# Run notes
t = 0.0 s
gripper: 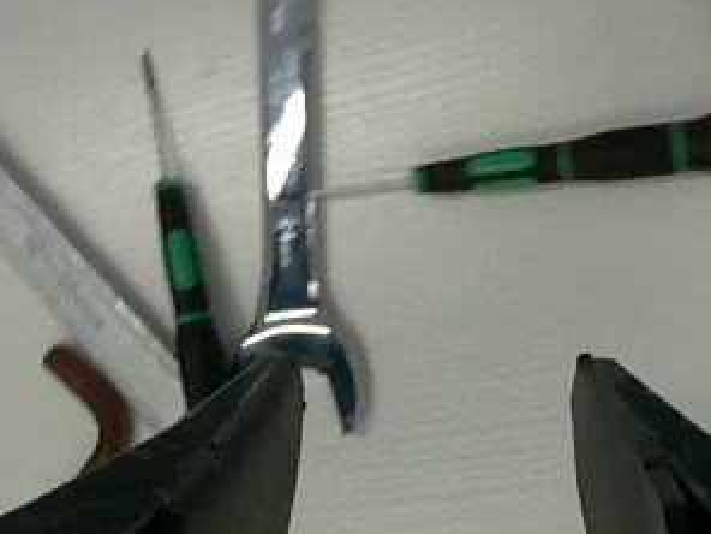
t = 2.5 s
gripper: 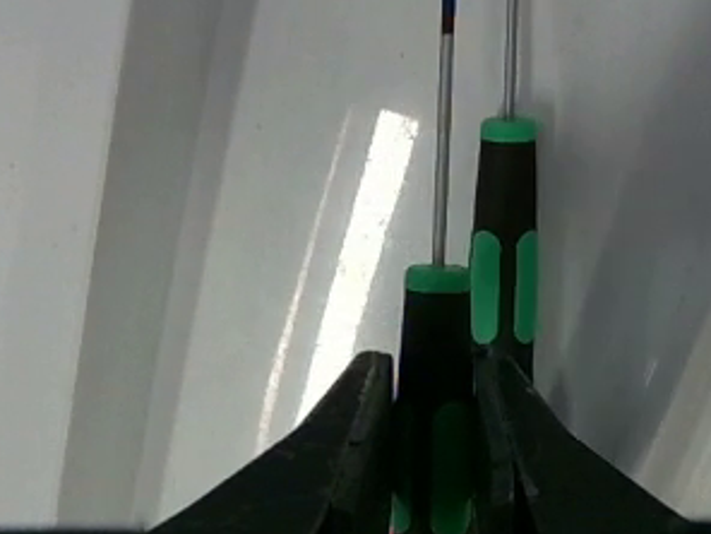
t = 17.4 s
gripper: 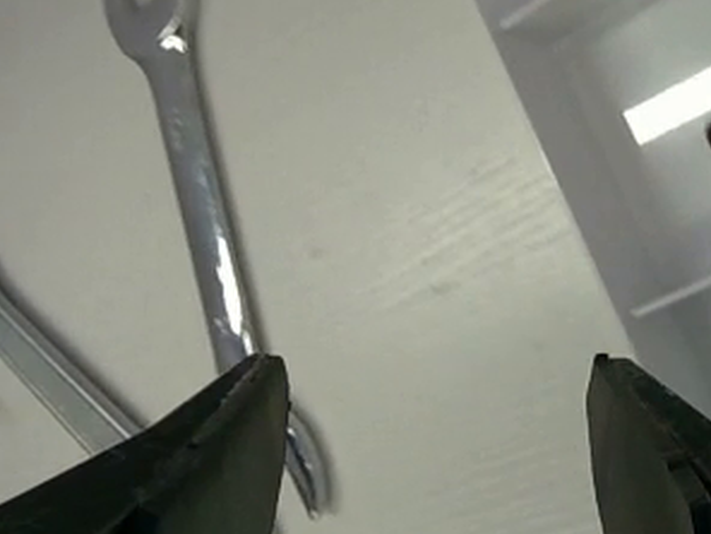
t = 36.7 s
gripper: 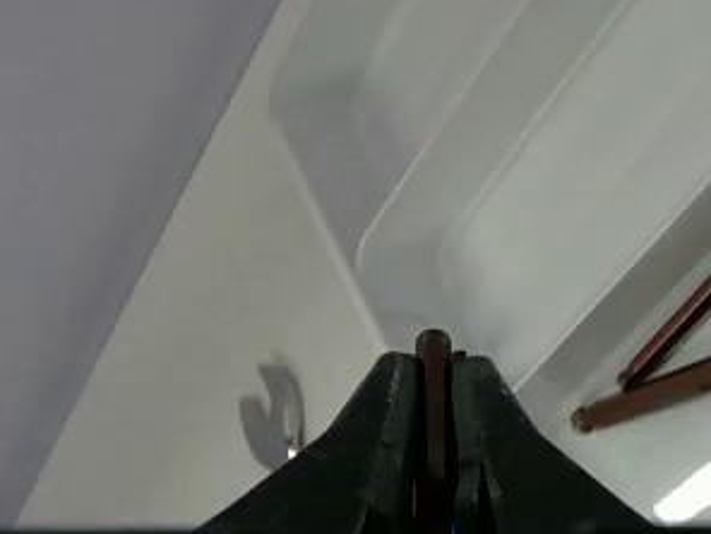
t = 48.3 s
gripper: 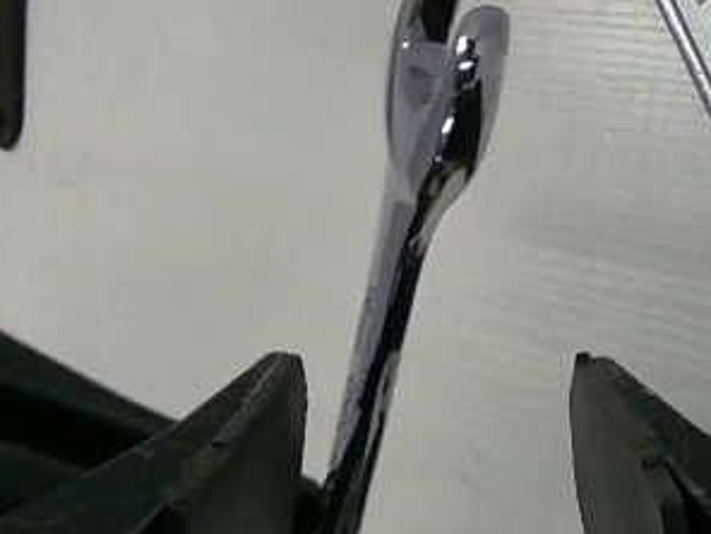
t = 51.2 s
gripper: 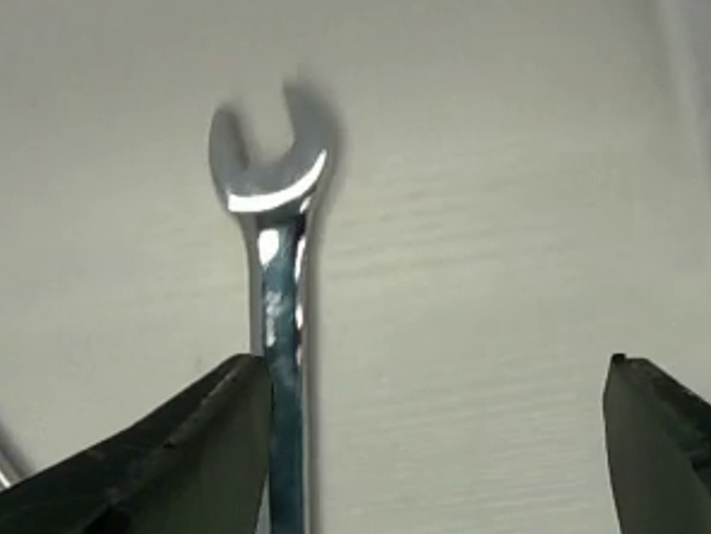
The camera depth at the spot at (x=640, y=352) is 10.4 inches.
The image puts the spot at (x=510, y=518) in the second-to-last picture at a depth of 10.3 inches.
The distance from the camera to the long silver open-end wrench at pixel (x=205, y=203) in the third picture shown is 13.7 inches.
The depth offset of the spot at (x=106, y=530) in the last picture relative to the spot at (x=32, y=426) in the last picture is -10.3 inches.
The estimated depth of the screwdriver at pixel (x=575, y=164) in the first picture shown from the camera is 11.4 inches.
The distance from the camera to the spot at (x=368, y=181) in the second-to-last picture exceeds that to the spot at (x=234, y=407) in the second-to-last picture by 7.0 inches.
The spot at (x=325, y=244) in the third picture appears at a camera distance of 12.6 inches.
